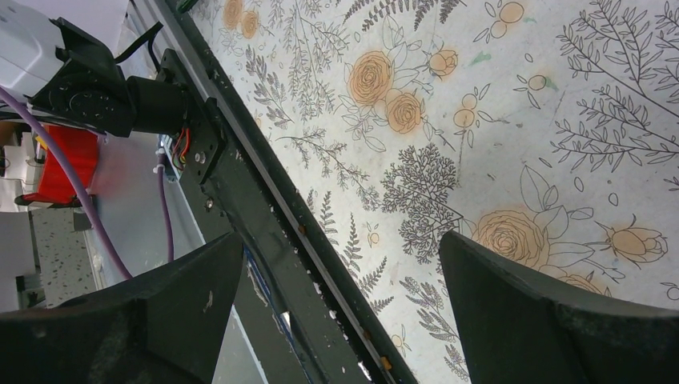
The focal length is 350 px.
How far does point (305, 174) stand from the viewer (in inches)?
11.81

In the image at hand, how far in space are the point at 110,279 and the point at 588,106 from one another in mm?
786

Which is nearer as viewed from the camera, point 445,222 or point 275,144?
point 445,222

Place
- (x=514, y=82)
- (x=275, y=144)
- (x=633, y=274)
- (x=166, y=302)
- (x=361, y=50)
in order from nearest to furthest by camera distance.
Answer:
(x=166, y=302) < (x=633, y=274) < (x=514, y=82) < (x=361, y=50) < (x=275, y=144)

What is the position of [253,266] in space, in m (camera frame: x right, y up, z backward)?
(-0.089, -0.070, -0.346)

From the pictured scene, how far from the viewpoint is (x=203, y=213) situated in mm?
408

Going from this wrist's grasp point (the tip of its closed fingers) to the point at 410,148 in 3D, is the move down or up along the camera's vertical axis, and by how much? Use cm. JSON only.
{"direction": "up", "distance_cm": 5.0}

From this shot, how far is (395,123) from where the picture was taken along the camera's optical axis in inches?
9.44

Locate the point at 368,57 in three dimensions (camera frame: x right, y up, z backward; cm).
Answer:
(1.9, 10.2, -25.4)

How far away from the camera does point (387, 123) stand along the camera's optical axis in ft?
0.80

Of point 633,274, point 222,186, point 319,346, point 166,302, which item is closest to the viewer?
point 166,302

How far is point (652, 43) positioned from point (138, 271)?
652mm

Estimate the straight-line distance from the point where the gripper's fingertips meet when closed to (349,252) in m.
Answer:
0.12

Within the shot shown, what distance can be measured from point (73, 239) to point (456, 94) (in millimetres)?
2551

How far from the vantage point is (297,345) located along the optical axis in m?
0.31

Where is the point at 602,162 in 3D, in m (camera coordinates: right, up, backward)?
(0.124, 0.016, -0.164)

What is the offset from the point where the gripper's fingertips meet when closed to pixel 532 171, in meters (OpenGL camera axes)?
(0.102, 0.031, -0.035)

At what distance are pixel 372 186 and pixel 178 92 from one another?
0.30 meters

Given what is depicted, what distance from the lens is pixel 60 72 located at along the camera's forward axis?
308 mm

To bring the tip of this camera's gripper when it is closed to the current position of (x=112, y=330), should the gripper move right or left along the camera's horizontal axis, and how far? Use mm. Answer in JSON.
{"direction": "left", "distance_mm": 44}

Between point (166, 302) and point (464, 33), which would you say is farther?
point (464, 33)

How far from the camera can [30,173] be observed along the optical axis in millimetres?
1100

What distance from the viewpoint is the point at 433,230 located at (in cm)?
22.2

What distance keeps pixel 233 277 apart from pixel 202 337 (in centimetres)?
3.2

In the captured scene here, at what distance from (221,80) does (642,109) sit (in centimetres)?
37.5

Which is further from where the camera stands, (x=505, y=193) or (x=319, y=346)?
(x=319, y=346)

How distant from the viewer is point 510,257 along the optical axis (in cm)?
19.2
